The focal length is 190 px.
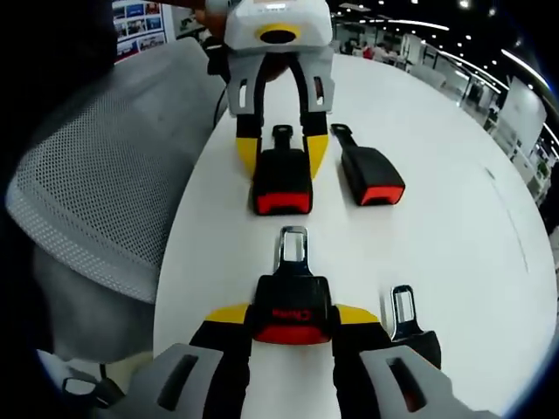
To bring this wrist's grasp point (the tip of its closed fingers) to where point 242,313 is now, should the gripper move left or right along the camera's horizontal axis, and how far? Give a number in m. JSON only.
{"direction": "left", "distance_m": 0.027}

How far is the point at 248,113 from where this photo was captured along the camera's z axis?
0.149 meters

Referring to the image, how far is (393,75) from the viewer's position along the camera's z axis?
0.643m

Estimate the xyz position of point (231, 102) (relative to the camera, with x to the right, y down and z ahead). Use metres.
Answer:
(-0.050, -0.105, 0.142)

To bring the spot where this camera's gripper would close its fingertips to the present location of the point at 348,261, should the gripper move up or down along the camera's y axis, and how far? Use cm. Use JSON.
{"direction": "up", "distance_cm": 2.3}

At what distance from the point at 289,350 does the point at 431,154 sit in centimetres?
37.0

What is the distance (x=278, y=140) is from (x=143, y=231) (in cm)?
19.7

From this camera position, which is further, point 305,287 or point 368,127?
point 368,127

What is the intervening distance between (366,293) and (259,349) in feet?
0.320

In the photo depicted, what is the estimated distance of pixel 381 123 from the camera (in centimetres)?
29.5

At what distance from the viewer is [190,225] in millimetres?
173

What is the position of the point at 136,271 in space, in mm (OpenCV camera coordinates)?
(-141, 51, 129)

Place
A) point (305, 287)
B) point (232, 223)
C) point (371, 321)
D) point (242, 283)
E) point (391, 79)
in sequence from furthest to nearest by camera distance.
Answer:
point (391, 79), point (232, 223), point (242, 283), point (305, 287), point (371, 321)

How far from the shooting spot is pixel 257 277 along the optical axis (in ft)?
0.481

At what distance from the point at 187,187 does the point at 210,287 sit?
5.01 inches

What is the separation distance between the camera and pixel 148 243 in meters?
0.159

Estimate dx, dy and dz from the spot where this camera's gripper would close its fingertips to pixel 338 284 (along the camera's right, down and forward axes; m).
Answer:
(0.040, -0.006, 0.017)

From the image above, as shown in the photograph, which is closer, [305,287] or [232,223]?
[305,287]

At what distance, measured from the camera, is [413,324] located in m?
0.104

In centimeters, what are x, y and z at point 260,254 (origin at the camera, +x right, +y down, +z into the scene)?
(-2.1, 3.2, 15.8)

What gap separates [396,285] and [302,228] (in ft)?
0.341

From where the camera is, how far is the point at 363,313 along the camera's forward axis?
8.7cm

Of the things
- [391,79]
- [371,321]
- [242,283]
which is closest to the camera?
[371,321]

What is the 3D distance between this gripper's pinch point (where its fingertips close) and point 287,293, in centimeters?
1.9

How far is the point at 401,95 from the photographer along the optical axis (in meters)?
0.440

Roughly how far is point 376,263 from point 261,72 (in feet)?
0.660

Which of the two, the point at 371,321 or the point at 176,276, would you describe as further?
the point at 176,276
